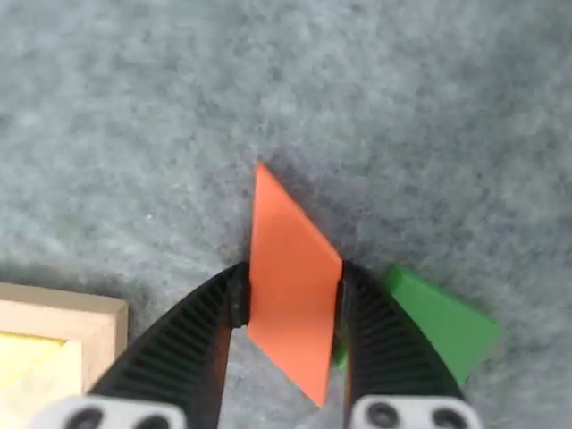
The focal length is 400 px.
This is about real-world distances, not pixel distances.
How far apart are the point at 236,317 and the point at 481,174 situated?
7.7 centimetres

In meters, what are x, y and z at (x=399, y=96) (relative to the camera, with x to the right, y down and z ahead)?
(0.027, -0.031, 0.105)

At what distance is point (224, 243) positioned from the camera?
0.116 m

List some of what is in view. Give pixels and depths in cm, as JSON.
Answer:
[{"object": "flat orange parallelogram", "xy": [289, 268], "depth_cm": 11.0}]

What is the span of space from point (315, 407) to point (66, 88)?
12.0 centimetres

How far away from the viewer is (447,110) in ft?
0.348

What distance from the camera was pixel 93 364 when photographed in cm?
11.9

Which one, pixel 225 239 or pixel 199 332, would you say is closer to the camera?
pixel 199 332

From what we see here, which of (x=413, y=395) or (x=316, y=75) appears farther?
(x=316, y=75)

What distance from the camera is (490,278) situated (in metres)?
0.120

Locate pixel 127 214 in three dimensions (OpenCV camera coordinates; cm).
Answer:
(-4.7, 0.0, 11.3)

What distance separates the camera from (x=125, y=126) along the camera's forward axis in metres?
0.106

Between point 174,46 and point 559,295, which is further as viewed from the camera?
point 559,295

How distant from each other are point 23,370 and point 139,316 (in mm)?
38

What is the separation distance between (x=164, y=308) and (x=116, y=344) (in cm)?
1.6

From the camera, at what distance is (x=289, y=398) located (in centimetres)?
13.2

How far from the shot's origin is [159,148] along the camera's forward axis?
0.107 metres

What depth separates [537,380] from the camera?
0.131 meters
